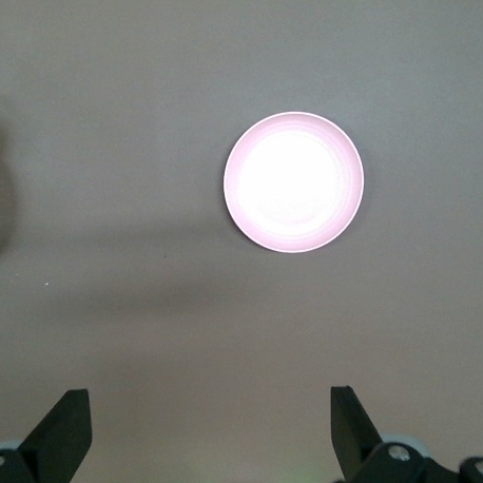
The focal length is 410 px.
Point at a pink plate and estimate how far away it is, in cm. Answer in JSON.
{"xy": [294, 174], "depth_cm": 58.5}
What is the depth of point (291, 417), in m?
0.654
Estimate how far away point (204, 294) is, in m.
0.623
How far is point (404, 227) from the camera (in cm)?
60.1
